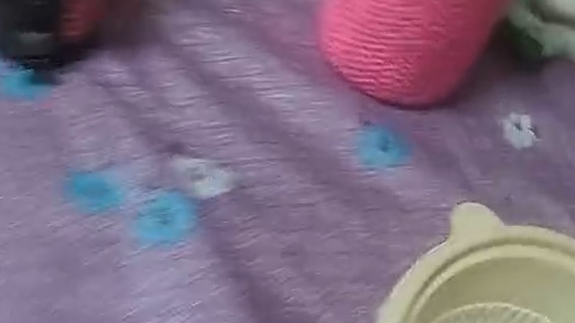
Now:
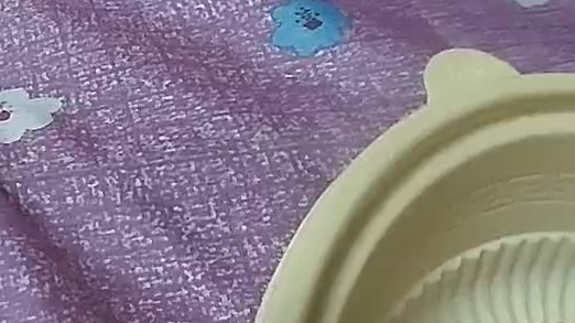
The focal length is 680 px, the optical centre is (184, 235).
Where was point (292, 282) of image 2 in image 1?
[394, 318]
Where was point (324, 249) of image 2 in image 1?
[407, 304]
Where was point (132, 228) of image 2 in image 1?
[281, 266]
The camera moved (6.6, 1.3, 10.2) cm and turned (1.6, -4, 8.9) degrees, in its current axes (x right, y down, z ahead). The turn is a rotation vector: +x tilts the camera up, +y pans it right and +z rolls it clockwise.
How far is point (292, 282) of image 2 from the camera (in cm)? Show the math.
In image 1: (394, 318)
Lens distortion: too large to triangulate
Depth by eye ≈ 8.9 cm
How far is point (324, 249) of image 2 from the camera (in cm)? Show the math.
In image 1: (407, 304)
Lens distortion: too large to triangulate
Depth by eye ≈ 9.2 cm
